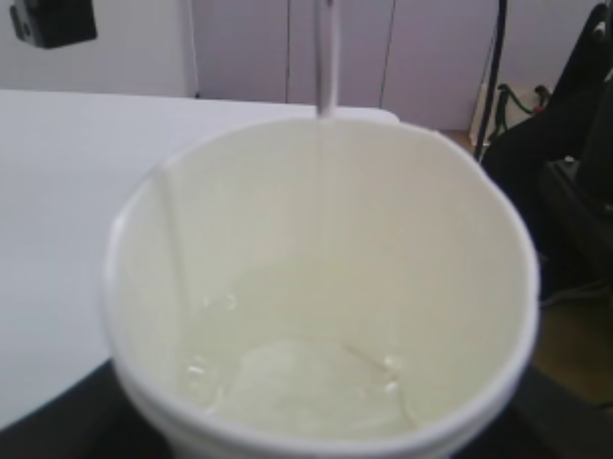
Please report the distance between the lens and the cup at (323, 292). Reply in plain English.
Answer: Roughly 13.8 centimeters.
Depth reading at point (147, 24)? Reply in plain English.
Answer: Roughly 119.5 centimeters from the viewpoint.
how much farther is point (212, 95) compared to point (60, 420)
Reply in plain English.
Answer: Close to 160.6 centimeters.
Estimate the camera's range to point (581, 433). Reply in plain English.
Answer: It's 7.1 centimeters away.
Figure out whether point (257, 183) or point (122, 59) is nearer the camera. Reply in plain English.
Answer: It looks like point (257, 183) is nearer.
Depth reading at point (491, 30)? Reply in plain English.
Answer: Its depth is about 152.9 centimeters.
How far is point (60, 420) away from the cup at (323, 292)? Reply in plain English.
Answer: Straight line: 7.5 centimeters.
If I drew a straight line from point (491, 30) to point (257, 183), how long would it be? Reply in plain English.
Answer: Estimated: 163.4 centimeters.
